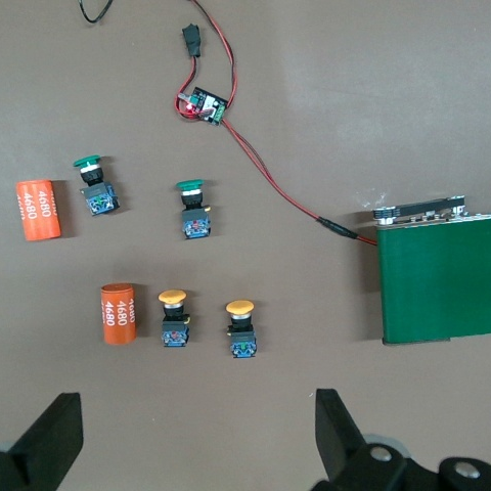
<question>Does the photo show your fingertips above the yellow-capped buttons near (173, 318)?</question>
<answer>no</answer>
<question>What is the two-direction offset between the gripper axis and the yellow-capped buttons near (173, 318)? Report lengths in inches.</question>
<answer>left: 2.6 in, then down: 2.8 in</answer>
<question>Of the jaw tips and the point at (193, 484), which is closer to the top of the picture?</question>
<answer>the jaw tips</answer>
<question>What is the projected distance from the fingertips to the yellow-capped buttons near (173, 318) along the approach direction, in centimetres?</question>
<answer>39.9 cm</answer>
